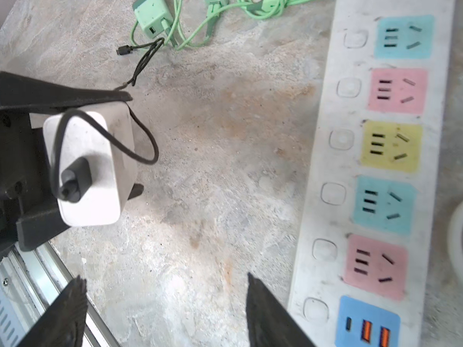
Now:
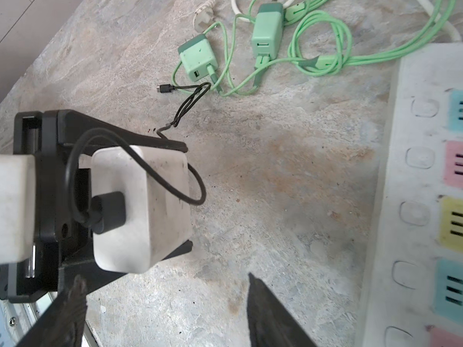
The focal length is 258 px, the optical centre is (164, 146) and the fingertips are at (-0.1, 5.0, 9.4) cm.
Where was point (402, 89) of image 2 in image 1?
[336, 23]
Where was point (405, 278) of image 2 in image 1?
[331, 197]
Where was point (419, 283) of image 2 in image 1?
[342, 200]
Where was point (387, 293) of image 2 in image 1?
[316, 211]
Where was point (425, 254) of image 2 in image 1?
[348, 173]
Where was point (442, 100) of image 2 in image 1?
[371, 30]
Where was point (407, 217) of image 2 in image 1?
[335, 144]
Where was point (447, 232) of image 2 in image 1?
[367, 152]
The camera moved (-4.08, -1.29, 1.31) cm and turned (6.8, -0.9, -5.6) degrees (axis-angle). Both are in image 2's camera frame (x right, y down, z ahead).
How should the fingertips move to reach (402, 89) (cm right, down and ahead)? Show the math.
Match in image 1: (336, 23)
Lens distortion: small
With the camera's turn undone = (336, 23) rotated by (-6.8, 0.9, 5.6) degrees = (344, 74)
Parallax in x = 344 - 402 = -58 px
Pixels from centre = 344 - 164 = 180 px
Depth = (focal length * move right - pixels from centre * move ahead) / parallax = (258 * (-4.08) - 180 * 1.31) / (-58) = (-1052.64 - 235.8) / (-58) = -1288.44 / (-58) = 22.2 cm
Right of the camera ~ 20.6 cm
Down from the camera ~ -4.7 cm
From the fingertips = (right, down, depth) - fingertips = (20.6, -4.7, 22.2) - (-0.1, 5.0, 9.4) = (20.7, -9.7, 12.8) cm
Between the fingers? no
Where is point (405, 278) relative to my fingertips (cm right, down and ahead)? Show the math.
Match in image 1: (331, 197)
Lens distortion: small
With the camera's turn undone = (331, 197) rotated by (-6.8, 0.9, 5.6) degrees = (335, 248)
Parallax in x = 335 - 405 = -70 px
Pixels from centre = 335 - 164 = 171 px
Depth = (focal length * move right - pixels from centre * move ahead) / parallax = (258 * (-4.08) - 171 * 1.31) / (-70) = (-1052.64 - 224.01) / (-70) = -1276.65 / (-70) = 18.2 cm
Right of the camera ~ 17.2 cm
Down from the camera ~ 8.6 cm
From the fingertips = (right, down, depth) - fingertips = (17.2, 8.6, 18.2) - (-0.1, 5.0, 9.4) = (17.3, 3.6, 8.8) cm
Between the fingers? no
